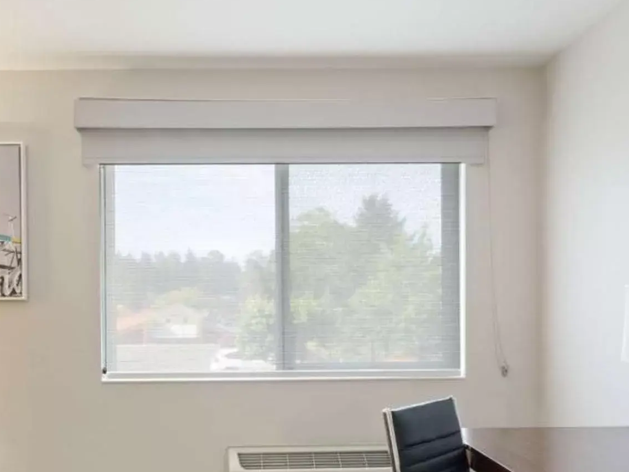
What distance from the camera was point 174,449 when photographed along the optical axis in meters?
3.52

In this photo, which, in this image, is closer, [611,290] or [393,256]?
[611,290]

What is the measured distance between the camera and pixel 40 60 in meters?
3.51

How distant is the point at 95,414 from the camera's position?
11.5ft

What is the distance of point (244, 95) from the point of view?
368cm

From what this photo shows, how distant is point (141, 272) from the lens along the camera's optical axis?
3.69 m

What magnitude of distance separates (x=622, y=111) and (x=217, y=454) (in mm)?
2300

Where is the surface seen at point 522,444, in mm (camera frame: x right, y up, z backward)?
(697, -711, -2552)

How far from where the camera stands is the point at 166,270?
12.1 ft

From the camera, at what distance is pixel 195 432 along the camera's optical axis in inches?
139

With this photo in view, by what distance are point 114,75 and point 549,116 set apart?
6.89 feet

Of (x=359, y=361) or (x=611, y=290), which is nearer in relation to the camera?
(x=611, y=290)

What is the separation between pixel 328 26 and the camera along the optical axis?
3218 mm

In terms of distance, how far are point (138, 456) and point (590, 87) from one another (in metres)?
2.62

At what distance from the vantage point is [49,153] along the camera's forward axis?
3594 mm

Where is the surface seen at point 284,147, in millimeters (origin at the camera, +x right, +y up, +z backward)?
(-162, 417, -3708)

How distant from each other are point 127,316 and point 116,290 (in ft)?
0.46

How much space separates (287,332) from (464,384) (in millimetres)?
906

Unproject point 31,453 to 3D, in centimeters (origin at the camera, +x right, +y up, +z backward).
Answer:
(-137, -105, -344)

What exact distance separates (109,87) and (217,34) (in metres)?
0.70

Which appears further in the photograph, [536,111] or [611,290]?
[536,111]
